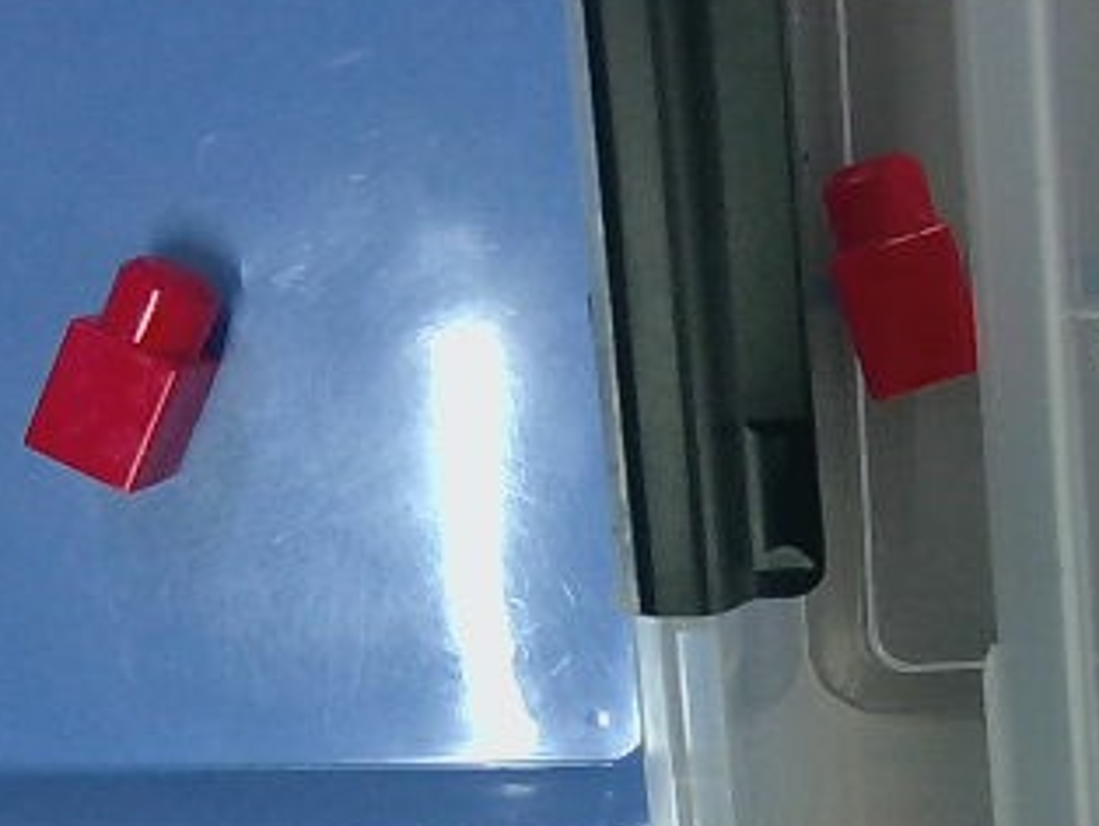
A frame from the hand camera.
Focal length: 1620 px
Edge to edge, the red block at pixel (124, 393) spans 3.7 cm.
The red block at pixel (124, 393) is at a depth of 41.9 cm.
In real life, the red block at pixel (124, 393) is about 5.9 cm long.
